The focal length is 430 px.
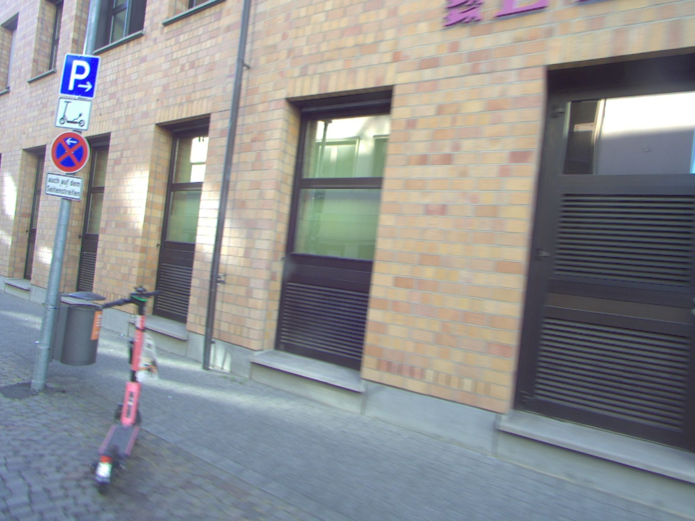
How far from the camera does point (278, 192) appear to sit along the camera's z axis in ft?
18.1

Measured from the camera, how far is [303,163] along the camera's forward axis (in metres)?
5.77

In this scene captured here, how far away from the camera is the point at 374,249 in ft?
17.3

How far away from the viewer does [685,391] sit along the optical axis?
368 centimetres

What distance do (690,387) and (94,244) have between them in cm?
975

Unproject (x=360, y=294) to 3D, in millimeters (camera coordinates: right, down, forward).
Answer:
(153, 396, 5150)

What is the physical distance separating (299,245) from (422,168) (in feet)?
7.00

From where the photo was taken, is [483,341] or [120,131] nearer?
[483,341]

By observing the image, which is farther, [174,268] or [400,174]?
[174,268]

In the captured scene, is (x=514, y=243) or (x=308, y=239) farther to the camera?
(x=308, y=239)

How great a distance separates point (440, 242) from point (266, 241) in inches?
89.0

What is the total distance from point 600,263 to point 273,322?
148 inches

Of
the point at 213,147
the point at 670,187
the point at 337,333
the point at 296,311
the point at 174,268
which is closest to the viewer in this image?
the point at 670,187

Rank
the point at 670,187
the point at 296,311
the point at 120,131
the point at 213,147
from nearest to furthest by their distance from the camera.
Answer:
the point at 670,187 → the point at 296,311 → the point at 213,147 → the point at 120,131

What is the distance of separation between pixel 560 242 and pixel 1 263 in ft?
42.1

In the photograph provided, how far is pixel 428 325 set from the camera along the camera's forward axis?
437cm

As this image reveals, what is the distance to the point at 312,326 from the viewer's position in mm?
5454

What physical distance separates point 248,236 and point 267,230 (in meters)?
0.34

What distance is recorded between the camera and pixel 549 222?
4.28 m

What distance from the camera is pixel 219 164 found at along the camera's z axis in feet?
20.1

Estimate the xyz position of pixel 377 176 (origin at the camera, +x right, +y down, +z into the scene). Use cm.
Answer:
(35, -96, 516)

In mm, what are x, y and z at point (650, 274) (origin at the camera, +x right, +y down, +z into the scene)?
(2666, 122, 3871)

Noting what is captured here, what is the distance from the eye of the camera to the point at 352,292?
520cm
